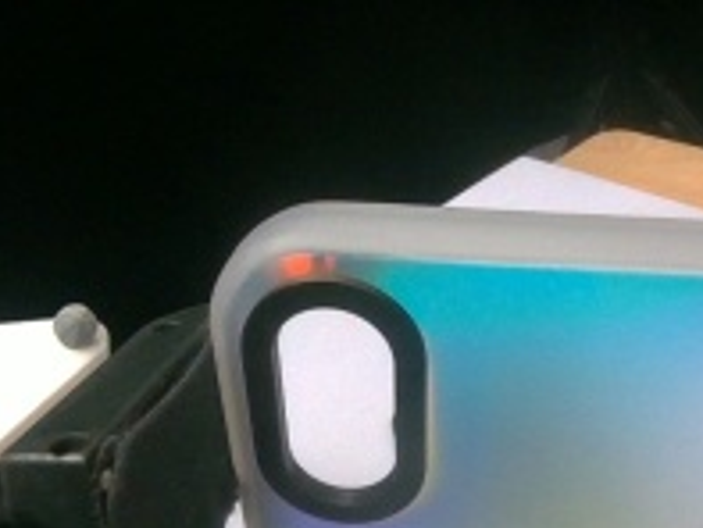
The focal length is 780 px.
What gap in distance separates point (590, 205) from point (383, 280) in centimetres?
47.3

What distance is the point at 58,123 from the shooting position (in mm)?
960

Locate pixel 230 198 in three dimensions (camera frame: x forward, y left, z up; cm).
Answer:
(114.5, 16.6, 9.2)

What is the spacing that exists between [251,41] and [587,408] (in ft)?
3.577

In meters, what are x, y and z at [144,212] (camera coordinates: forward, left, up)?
(1.061, 0.263, 0.065)

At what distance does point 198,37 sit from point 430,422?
1.041 m

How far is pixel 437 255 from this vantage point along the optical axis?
6.9 cm

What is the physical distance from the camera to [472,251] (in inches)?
2.69

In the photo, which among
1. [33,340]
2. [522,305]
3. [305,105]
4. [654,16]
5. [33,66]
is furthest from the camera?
[654,16]

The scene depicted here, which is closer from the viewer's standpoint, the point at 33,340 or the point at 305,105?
the point at 33,340

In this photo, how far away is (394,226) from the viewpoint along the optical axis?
7.1 cm

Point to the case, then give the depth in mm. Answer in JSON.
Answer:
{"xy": [601, 483], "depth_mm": 75}

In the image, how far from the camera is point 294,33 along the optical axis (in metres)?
1.146

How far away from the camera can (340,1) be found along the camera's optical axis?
46.55 inches

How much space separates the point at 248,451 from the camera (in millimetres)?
80

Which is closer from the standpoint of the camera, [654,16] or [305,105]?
[305,105]

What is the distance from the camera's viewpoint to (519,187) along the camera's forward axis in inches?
22.18

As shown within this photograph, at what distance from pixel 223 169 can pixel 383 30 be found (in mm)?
350
